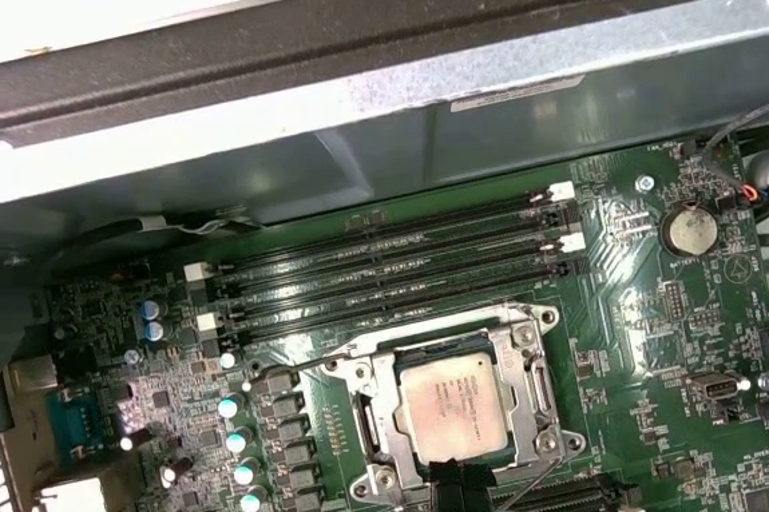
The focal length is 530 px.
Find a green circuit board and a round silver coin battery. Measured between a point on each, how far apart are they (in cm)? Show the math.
Green circuit board: pixel (643, 396), depth ≈ 22.6 cm
Round silver coin battery: pixel (686, 231), depth ≈ 21.9 cm
Offset in the image plane ≈ 7.2 cm
Depth offset = 22.6 - 21.9 = 0.7 cm
Distance = sqrt(offset in the image plane^2 + depth offset^2) = sqrt(7.2^2 + 0.7^2) = 7.2 cm
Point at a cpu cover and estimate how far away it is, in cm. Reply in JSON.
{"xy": [527, 354], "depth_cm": 22.2}
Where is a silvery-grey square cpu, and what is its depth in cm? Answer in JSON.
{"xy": [454, 407], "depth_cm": 21.8}
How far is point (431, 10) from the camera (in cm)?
7.3
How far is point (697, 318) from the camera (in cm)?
22.6
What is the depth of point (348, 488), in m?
0.226
